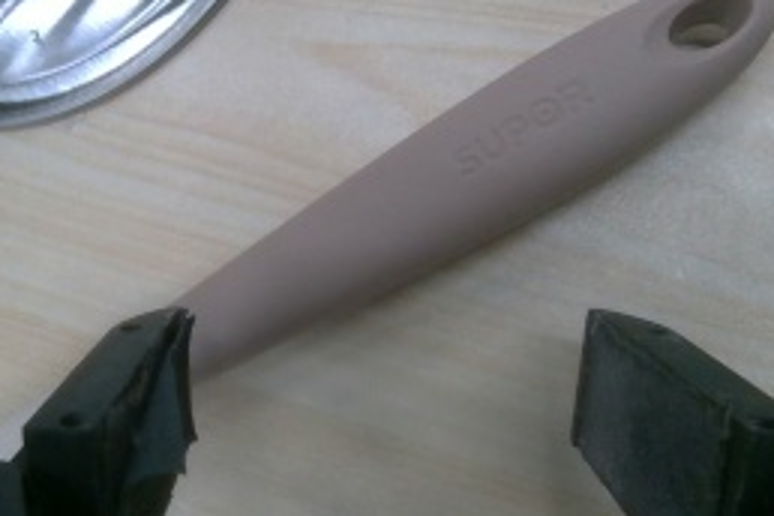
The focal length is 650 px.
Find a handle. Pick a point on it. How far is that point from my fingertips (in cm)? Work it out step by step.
Where the fingertips would meet: pixel (374, 343), depth ≈ 11.2 cm
Handle: pixel (574, 112), depth ≈ 11.1 cm
Forward = object depth − fingertip depth = 11.1 − 11.2 = -0.1 cm
Right of the fingertips ≈ 3.4 cm
Down from the fingertips ≈ -4.0 cm
Distance = √(forward² + right² + down²) = √((-0.1)² + 3.4² + (-4.0)²) = 5.3 cm
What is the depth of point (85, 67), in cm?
14.7
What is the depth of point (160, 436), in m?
0.084
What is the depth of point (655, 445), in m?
0.076
